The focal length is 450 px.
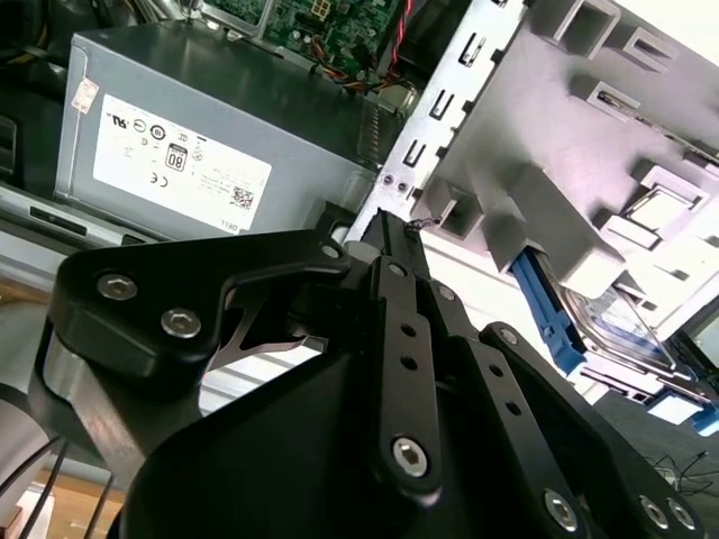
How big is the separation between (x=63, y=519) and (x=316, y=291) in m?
1.01

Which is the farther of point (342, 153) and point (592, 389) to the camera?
point (592, 389)

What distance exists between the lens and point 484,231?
15.27 inches

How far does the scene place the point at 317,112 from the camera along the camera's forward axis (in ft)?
0.79

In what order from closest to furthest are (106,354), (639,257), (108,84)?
(106,354) → (108,84) → (639,257)

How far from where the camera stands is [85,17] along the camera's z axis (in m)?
0.31

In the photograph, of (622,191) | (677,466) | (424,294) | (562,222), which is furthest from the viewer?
(677,466)

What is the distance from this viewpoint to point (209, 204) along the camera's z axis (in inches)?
8.52

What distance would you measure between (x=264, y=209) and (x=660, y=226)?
0.34m

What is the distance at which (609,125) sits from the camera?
0.33 metres

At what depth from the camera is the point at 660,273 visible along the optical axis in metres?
0.41

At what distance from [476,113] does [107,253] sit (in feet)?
1.02

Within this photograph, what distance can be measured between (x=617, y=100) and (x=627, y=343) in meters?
0.17

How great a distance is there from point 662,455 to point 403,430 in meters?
2.21

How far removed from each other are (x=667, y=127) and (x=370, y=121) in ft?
0.77

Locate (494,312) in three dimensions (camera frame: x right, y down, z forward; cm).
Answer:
(13.6, 4.5, 44.0)

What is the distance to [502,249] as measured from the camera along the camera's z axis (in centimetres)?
37.0

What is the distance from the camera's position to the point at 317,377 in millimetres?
81

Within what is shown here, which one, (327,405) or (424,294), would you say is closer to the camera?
(327,405)

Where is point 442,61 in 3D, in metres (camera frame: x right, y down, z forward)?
(0.031, -0.077, 0.165)

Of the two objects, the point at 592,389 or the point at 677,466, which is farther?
the point at 677,466

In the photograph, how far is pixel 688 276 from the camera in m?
0.41

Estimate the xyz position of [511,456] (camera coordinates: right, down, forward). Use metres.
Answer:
(0.025, 0.030, 0.071)
